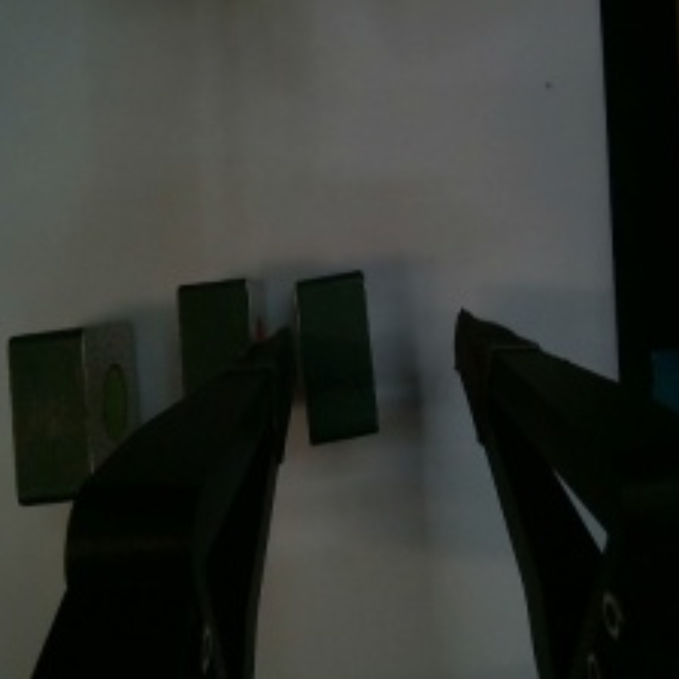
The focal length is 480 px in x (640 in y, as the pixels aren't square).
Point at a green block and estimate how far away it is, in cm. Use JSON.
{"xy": [334, 337], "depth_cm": 14.5}
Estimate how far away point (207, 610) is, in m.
0.076
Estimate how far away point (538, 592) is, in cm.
10.2
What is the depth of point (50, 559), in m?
0.171
